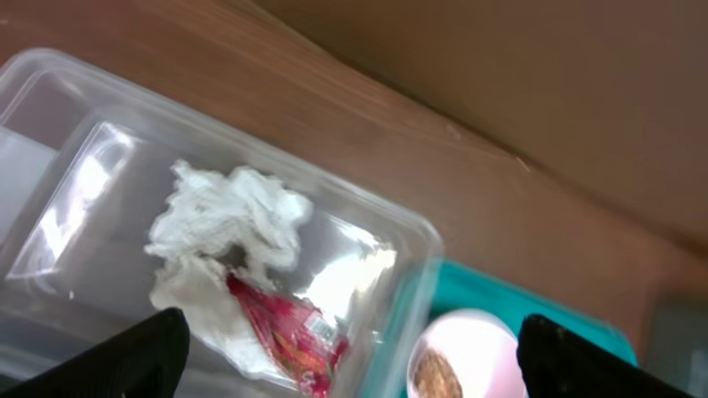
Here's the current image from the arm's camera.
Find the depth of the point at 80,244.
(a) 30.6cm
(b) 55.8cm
(a)
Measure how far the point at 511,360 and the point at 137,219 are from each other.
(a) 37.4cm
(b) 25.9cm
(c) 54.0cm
(a)
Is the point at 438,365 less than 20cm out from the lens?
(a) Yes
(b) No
(b)
